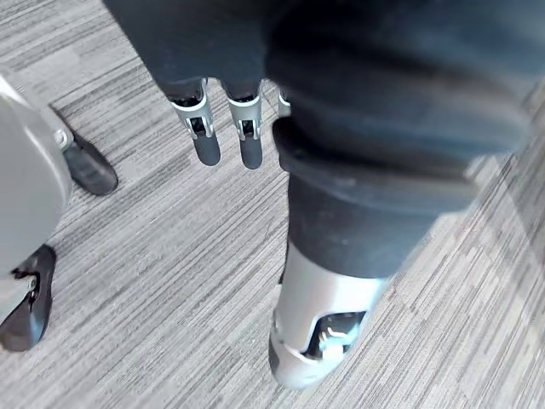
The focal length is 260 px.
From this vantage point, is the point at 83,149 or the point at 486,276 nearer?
the point at 83,149

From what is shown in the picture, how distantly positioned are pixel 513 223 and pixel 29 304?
1713mm

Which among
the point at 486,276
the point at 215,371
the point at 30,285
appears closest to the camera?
the point at 30,285

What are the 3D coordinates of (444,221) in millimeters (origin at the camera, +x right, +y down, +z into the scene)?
(613, 34, 971)

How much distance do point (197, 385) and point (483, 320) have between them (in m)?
1.19

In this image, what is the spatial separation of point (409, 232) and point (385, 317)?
0.89 metres

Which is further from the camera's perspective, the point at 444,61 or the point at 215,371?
the point at 215,371

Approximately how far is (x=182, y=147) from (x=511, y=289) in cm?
154.5

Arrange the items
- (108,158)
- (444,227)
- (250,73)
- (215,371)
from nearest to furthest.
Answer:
(250,73)
(108,158)
(215,371)
(444,227)

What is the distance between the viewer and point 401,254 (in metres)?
0.07

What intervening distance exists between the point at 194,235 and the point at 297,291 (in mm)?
534

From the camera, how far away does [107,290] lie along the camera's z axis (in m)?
0.51

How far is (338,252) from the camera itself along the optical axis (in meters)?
0.07

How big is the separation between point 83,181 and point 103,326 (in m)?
0.28

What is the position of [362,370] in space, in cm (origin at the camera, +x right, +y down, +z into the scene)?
(25.0, 48.2, 79.0)

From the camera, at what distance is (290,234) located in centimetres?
7.8

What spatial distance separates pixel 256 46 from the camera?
55 mm

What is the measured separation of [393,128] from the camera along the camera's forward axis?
0.153ft

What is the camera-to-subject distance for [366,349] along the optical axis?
0.80 meters

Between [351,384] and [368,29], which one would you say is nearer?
[368,29]

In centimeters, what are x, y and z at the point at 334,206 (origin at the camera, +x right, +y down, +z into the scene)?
(1.3, -0.1, 6.0)

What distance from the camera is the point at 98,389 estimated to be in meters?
0.50

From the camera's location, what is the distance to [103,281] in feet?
1.66
